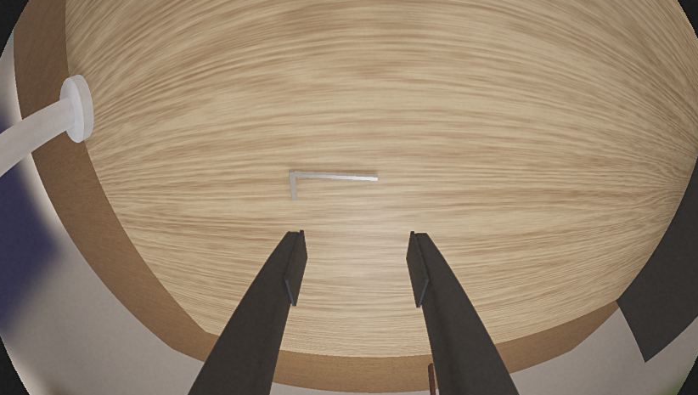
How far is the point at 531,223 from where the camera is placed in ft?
0.627

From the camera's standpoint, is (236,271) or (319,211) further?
(236,271)

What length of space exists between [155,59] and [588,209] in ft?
1.533

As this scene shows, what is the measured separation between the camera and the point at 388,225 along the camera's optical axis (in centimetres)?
20.3

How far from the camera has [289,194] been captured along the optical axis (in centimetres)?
19.3

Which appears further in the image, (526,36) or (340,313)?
(340,313)

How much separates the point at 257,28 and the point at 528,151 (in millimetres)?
225

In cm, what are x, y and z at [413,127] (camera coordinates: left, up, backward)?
(-4.5, 4.8, -15.5)

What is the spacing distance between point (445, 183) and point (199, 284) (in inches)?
14.24

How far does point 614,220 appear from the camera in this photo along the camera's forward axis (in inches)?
7.00

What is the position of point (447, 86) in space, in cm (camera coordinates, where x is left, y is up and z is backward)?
(-6.6, 7.5, -13.6)

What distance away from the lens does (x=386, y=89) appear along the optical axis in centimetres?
14.3

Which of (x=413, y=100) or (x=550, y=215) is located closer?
(x=413, y=100)

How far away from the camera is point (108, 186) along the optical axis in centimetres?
21.2

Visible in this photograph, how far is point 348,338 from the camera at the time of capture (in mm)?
339

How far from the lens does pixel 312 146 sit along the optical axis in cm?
16.9

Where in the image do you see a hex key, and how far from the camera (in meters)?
[324,175], 0.176 meters

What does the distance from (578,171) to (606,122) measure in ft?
0.202
